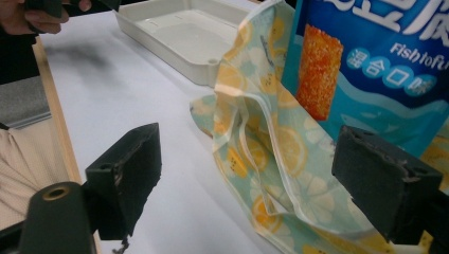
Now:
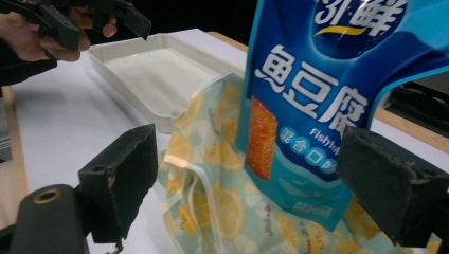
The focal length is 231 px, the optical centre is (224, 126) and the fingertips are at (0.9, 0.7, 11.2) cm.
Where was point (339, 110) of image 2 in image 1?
[439, 11]
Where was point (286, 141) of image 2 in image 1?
[356, 65]
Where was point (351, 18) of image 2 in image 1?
out of view
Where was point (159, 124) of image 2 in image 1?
[195, 74]
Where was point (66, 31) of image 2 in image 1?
out of view
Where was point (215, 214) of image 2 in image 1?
[277, 146]
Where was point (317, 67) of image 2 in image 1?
out of view
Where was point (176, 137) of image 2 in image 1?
[225, 67]
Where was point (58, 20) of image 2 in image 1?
out of view
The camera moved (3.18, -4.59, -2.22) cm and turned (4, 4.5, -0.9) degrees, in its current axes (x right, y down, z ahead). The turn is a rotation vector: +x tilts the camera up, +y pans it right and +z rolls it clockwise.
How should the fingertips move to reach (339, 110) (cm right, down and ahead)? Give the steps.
In image 1: (439, 11)
Lens distortion: small
Without the rotation = (439, 11) rotated by (-4, -4.5, 0.9) degrees = (403, 40)
Shift in y = 40 - 110 = -70 px
Pixels from centre = 40 - 126 = -86 px
Depth = (focal length · move down - pixels from centre · move ahead) / shift = (231 · (-4.59) - (-86) · (-2.22)) / (-70) = (-1060.29 - 190.92) / (-70) = -1251.21 / (-70) = 17.9 cm
Right of the camera = (x - centre x) · depth / focal length = (339 - 224) · 17.9 / 231 = 8.9 cm
Down from the camera = (y - centre y) · depth / focal length = (110 - 126) · 17.9 / 231 = -1.2 cm
From the fingertips = (right, down, depth) - fingertips = (8.9, -1.2, 17.9) - (0.9, 0.7, 11.2) = (8.0, -1.9, 6.7) cm
Is that point where the fingertips would close? no
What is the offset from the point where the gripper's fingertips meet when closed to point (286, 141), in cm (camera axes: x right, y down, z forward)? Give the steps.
In image 1: (356, 65)
Lens distortion: small
Without the rotation = (356, 65) rotated by (-4, -4.5, 0.9) degrees = (332, 86)
Shift in y = 86 - 141 = -55 px
Pixels from centre = 86 - 126 = -40 px
Depth = (focal length · move down - pixels from centre · move ahead) / shift = (231 · (-4.59) - (-40) · (-2.22)) / (-55) = (-1060.29 - 88.8) / (-55) = -1149.09 / (-55) = 20.9 cm
Right of the camera = (x - centre x) · depth / focal length = (286 - 224) · 20.9 / 231 = 5.6 cm
Down from the camera = (y - centre y) · depth / focal length = (141 - 126) · 20.9 / 231 = 1.4 cm
From the fingertips = (right, down, depth) - fingertips = (5.6, 1.4, 20.9) - (0.9, 0.7, 11.2) = (4.7, 0.7, 9.7) cm
Is that point where the fingertips would close? no
